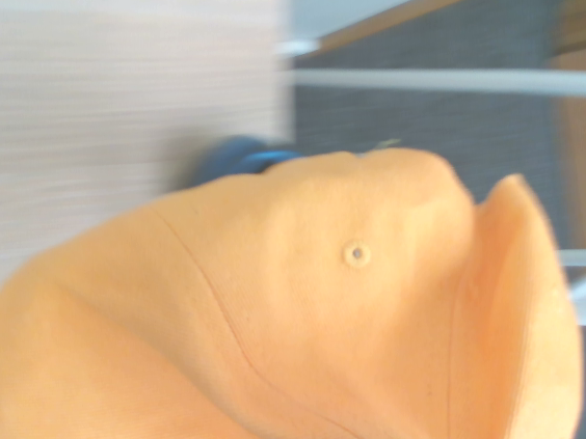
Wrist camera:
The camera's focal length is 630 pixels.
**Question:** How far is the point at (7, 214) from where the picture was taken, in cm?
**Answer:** 37.5 centimeters

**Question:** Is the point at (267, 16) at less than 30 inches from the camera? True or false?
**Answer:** true

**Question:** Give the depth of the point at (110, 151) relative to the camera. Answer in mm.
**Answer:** 406 millimeters

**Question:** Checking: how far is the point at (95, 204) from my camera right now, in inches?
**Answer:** 15.9 inches

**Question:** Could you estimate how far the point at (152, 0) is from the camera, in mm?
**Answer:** 414 millimeters

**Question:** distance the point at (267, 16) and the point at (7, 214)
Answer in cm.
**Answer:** 22.7 centimeters

